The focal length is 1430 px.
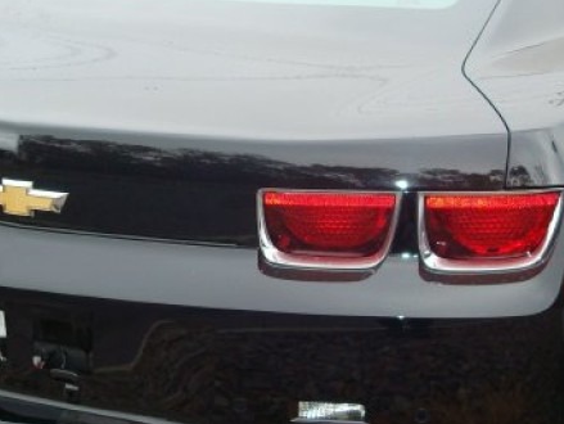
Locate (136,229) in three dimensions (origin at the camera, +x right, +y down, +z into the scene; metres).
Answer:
(-0.24, 0.03, 2.40)

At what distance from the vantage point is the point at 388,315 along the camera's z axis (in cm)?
229

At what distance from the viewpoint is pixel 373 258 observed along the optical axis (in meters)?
2.32

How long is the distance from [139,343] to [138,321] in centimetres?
4

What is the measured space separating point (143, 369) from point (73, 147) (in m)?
0.39

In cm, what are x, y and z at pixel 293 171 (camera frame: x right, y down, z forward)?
(2, -7, 232)

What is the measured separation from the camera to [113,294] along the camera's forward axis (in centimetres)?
238

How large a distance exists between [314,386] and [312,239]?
0.79ft

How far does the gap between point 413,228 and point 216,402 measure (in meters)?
0.45

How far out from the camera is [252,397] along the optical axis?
7.81 ft

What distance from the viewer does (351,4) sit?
10.1 feet

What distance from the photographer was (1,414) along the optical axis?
2.54 meters

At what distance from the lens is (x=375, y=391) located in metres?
2.33

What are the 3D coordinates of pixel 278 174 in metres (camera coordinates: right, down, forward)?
(-0.01, -0.06, 2.32)

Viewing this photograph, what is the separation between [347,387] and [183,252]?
1.15 ft

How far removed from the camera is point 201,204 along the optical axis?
7.76ft

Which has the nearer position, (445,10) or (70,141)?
(70,141)

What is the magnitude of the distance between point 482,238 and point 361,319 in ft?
0.78

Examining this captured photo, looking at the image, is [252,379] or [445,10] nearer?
[252,379]

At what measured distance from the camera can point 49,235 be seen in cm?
245
